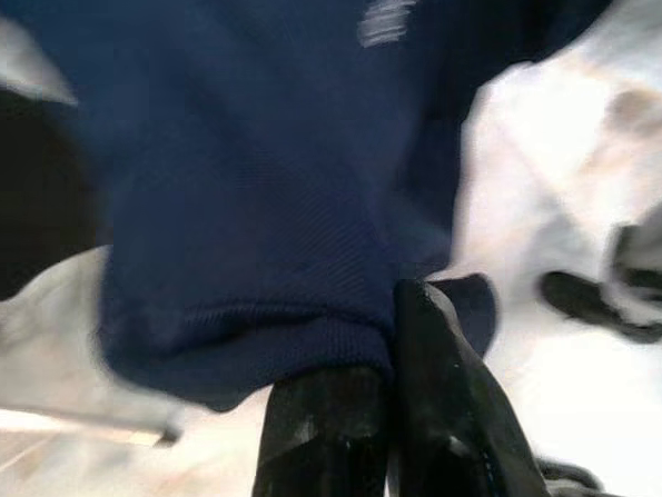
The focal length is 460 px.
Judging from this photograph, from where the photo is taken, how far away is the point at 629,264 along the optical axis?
42.9 cm

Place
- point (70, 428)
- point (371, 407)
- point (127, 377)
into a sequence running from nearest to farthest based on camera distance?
point (371, 407), point (127, 377), point (70, 428)

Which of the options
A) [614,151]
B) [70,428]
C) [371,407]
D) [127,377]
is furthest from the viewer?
[614,151]

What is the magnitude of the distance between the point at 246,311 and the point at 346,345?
16 millimetres

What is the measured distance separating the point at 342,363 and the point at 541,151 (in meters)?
0.877

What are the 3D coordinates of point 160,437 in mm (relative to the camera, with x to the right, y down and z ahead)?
(-294, 328, 793)

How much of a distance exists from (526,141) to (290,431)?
0.888 metres

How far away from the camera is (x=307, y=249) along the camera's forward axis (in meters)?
0.073

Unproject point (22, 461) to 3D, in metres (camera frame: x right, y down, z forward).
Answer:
(-0.570, 0.396, 0.850)

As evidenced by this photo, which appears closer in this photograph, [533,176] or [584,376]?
[584,376]

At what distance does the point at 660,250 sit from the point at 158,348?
1.461 ft

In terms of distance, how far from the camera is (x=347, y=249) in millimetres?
73

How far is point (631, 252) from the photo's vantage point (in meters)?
0.427

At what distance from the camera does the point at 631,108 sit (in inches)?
32.50

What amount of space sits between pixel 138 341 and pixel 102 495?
92.7cm

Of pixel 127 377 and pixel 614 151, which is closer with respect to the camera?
pixel 127 377

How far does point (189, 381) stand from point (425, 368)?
37 millimetres

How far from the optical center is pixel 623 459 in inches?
26.51

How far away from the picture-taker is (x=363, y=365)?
0.206 ft

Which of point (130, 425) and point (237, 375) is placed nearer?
point (237, 375)

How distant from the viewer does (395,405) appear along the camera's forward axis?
63 millimetres

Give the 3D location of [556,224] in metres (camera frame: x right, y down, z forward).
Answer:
(0.390, -0.042, 0.783)

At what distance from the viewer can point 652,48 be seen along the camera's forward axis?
852mm
